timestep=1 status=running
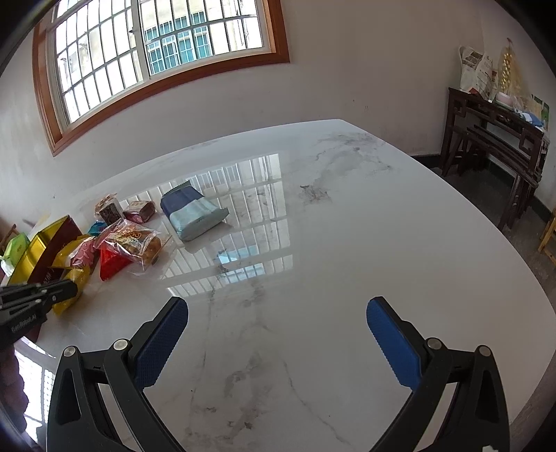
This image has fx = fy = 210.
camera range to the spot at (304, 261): 0.183 m
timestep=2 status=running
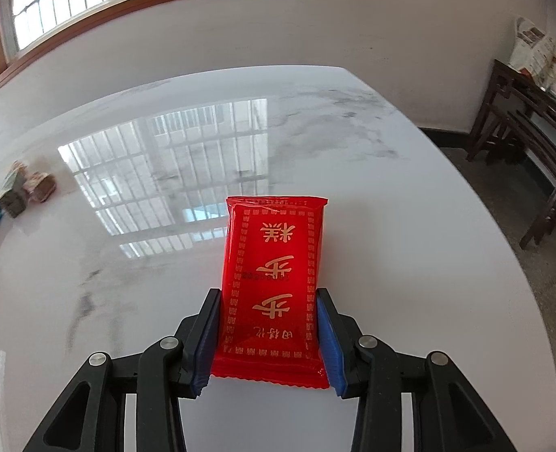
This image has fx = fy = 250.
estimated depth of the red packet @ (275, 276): 0.117 m
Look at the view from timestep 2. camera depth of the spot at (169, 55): 0.785 m
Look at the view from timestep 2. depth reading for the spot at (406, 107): 1.196 m
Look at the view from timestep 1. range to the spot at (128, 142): 0.889 m
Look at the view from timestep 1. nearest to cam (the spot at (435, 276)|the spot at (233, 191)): the spot at (435, 276)
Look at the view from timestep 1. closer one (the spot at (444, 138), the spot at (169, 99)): the spot at (169, 99)
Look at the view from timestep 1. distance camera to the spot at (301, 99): 1.010 m
